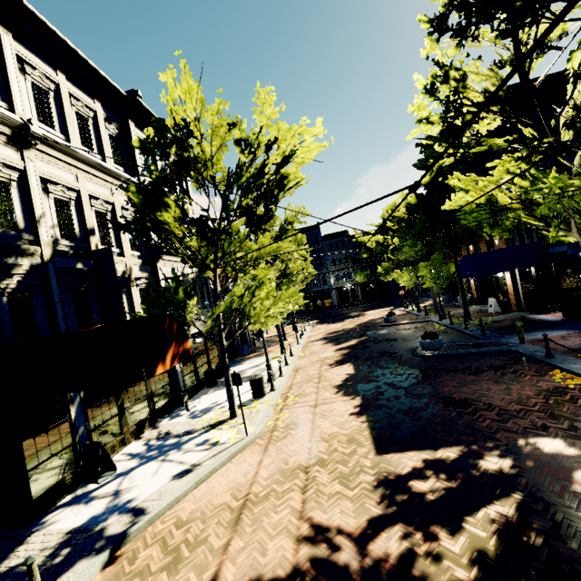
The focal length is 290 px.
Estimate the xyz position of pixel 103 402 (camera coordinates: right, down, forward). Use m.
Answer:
(-6.10, 3.67, 9.50)

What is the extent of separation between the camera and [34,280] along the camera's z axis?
7.93m

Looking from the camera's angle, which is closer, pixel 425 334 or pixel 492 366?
pixel 492 366

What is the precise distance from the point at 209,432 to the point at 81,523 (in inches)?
153

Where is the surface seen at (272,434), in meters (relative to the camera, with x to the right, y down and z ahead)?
(-0.56, 4.51, 9.11)

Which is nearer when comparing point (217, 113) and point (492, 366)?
point (217, 113)

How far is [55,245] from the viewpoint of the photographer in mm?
8922

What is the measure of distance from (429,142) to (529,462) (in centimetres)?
1089

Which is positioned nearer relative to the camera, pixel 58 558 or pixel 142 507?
pixel 58 558

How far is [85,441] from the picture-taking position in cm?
850

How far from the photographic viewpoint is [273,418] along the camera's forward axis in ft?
33.8

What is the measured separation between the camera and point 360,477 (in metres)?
6.34

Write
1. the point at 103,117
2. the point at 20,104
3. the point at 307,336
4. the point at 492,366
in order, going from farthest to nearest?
the point at 307,336, the point at 103,117, the point at 492,366, the point at 20,104

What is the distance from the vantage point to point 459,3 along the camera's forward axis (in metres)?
9.20

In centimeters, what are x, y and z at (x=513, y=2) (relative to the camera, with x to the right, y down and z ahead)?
(620, -802, 809)

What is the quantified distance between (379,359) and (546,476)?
9.52 meters

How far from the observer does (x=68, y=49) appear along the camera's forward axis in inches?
399

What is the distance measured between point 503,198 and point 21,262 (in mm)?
14536

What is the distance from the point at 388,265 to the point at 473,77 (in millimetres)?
20805

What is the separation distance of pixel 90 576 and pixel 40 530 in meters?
2.54

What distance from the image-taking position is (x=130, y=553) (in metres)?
5.52

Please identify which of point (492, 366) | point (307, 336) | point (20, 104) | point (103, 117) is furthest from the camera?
point (307, 336)

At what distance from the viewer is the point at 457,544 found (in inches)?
175
